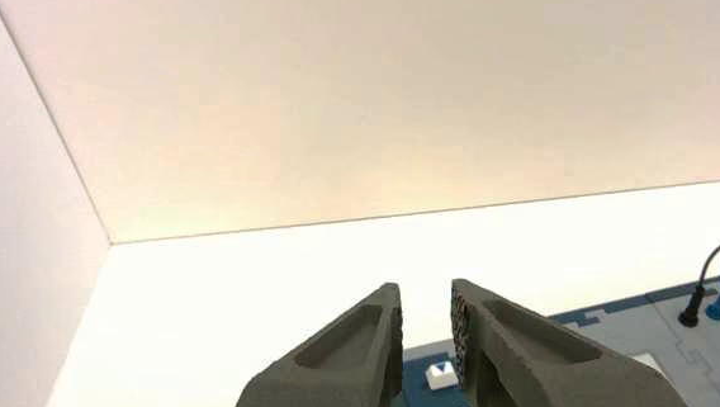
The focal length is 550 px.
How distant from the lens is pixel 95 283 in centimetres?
55.5

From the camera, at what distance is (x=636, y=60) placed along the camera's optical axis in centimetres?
48.7

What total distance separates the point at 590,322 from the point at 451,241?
0.153m

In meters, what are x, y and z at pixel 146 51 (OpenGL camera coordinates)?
(-0.177, 0.127, -0.467)

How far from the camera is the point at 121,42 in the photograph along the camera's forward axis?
463 mm

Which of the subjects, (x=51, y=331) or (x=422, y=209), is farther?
(x=422, y=209)

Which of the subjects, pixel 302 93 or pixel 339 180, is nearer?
pixel 302 93

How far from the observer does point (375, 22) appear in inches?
17.83

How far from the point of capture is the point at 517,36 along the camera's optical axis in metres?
0.467

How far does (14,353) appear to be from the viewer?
0.434 m

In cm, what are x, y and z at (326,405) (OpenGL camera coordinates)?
(-0.5, -2.8, -7.7)

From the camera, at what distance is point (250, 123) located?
50.9 centimetres

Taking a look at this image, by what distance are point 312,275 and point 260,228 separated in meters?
0.106

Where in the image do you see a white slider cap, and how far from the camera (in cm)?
(440, 374), 35.5 cm

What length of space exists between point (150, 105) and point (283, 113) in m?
0.117

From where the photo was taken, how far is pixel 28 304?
1.492ft

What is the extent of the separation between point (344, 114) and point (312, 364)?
0.427 m
